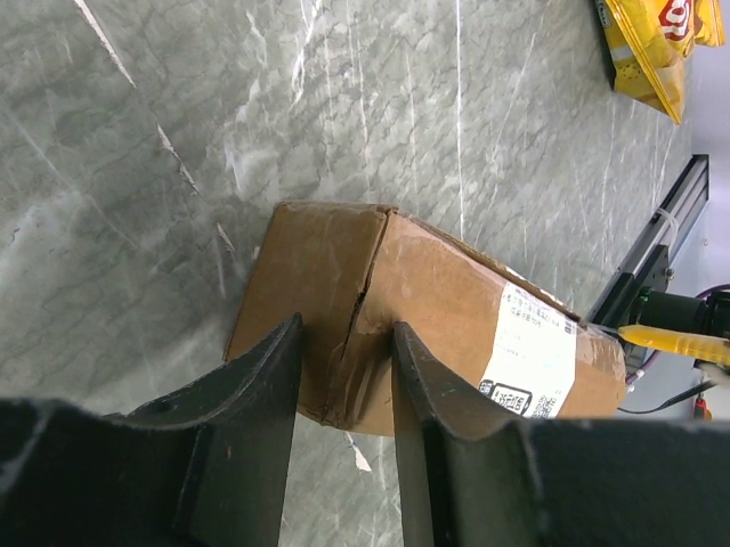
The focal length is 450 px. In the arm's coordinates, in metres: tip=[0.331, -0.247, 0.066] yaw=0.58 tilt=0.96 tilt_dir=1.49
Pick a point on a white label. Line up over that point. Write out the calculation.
White label: pixel (528, 376)
Going straight down, the gripper lands at: (345, 329)
Gap right in the picture ≈ 0.090 m
Gap up in the picture ≈ -0.035 m
Picture right, in the arm's axes = (cos(yaw), sin(yaw)) = (cos(0.58), sin(0.58)) = (0.836, 0.548)
Picture up, in the arm's axes = (-sin(yaw), cos(yaw)) = (-0.548, 0.836)
Move = gap right × picture right + gap up × picture up = 0.090 × (0.836, 0.548) + (-0.035) × (-0.548, 0.836) = (0.094, 0.020) m
Target = tip + move = (0.331, -0.247) + (0.094, 0.020) = (0.425, -0.227) m
Length of the move = √(0.094² + 0.020²) = 0.096 m
Lined up before the move (within 0.02 m)? 0.096 ≥ 0.02, so no
